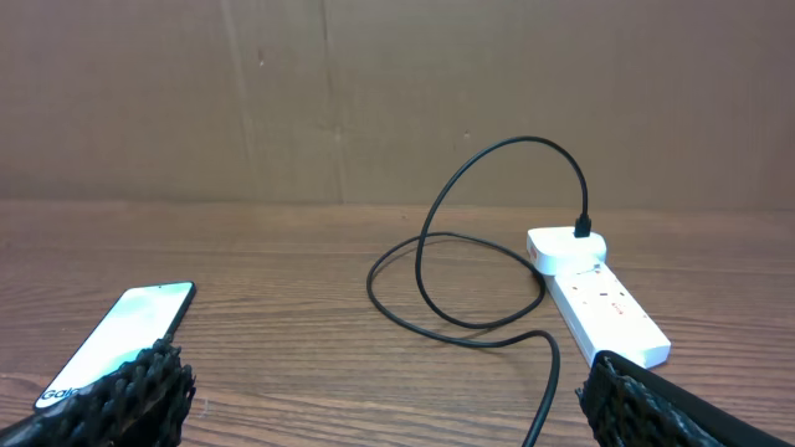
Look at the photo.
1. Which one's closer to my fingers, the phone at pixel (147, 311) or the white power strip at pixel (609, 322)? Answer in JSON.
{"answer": "white power strip"}
